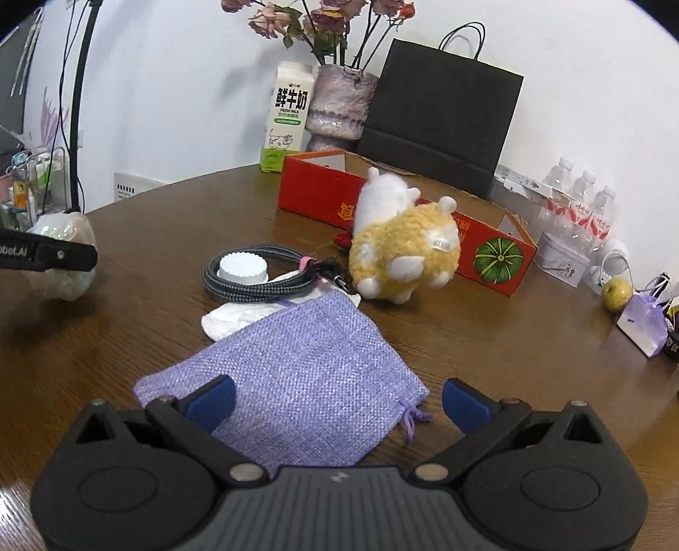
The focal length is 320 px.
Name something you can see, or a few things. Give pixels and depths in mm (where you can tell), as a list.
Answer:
- white cap [242,268]: 226 mm
- red cardboard box [323,191]: 365 mm
- white crumpled tissue [233,318]: 187 mm
- coiled black braided cable [258,288]
- flat purple cloth pouch [292,373]: 154 mm

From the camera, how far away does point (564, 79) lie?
1.318 ft

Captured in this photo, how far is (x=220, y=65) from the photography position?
628mm

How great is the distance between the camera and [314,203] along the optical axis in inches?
14.83

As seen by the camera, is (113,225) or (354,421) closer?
(354,421)

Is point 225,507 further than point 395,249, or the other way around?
point 395,249

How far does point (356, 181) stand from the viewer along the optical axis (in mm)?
344

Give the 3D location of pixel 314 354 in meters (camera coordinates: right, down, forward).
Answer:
(-0.014, 0.025, 0.164)

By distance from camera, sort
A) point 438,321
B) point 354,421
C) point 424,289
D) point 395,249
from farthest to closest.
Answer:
point 424,289 > point 438,321 > point 395,249 > point 354,421

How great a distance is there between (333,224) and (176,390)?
11.87 inches

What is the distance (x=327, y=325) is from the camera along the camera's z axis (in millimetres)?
177

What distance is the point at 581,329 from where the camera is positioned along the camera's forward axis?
1.109ft

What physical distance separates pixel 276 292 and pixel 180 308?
69 mm

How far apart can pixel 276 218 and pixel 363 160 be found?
0.267 metres

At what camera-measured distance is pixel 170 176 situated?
85.1 centimetres

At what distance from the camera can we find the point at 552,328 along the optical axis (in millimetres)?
313

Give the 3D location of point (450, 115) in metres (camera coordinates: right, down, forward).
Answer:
(0.193, -0.336, 0.457)

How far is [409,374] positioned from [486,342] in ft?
0.368
